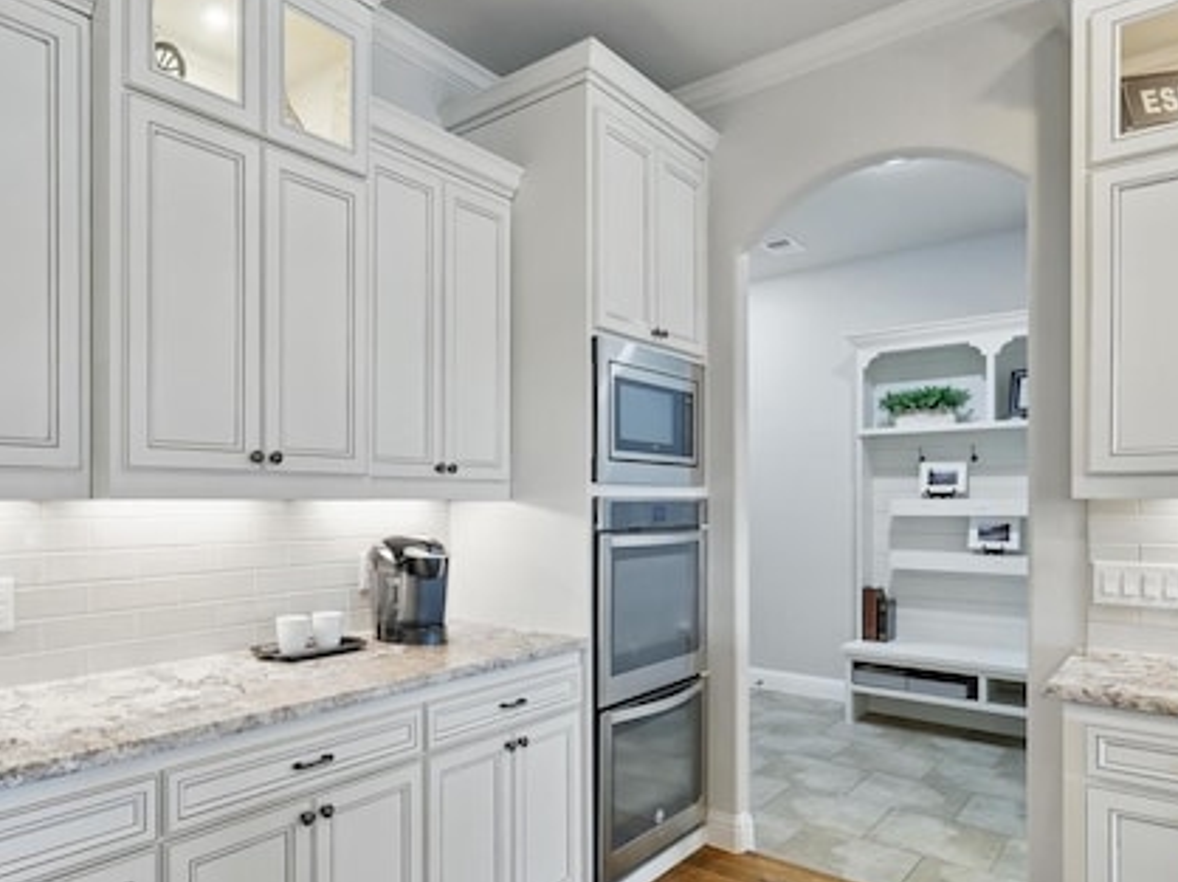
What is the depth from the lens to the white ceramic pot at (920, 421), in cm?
509.4
